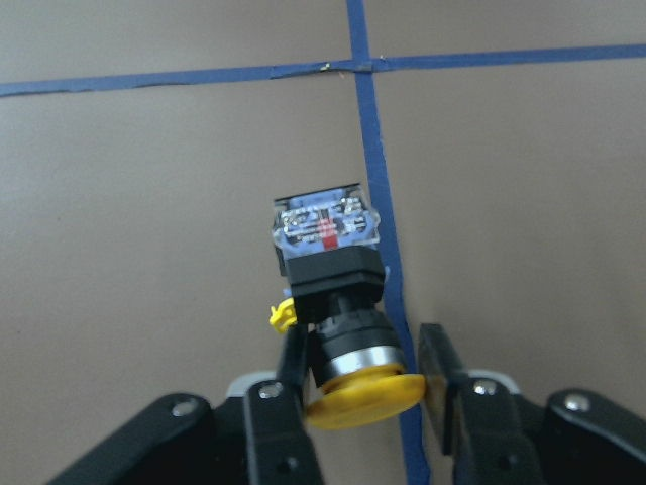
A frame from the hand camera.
The camera's distance to the spot at (182, 223) comes out to 8.1in.
The z-distance from the camera to the spot at (152, 410) is 4.1in.
In camera coordinates, the spot at (35, 19) has a depth of 10.4in.
The range from the camera to the spot at (263, 409) is 4.1in.
Along the camera's viewing axis, the spot at (368, 220) is 6.2in out.
